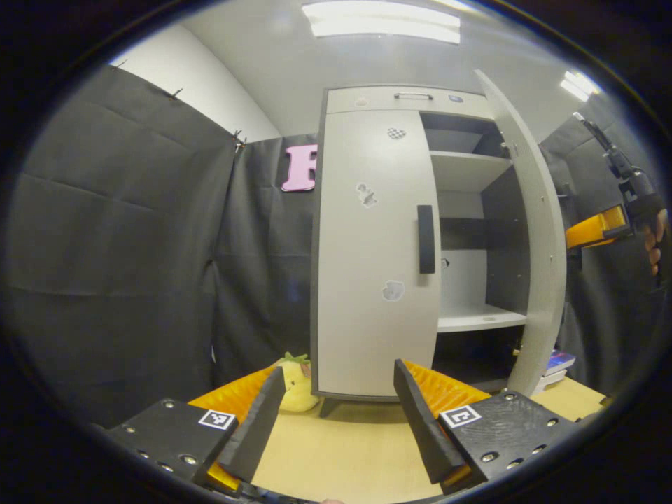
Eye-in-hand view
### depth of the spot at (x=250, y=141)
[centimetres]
142.3 centimetres

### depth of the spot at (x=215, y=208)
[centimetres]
108.0 centimetres

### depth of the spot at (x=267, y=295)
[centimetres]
108.2 centimetres

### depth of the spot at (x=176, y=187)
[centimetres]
81.1 centimetres

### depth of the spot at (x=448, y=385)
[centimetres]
9.7 centimetres

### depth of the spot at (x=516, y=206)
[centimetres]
43.9 centimetres

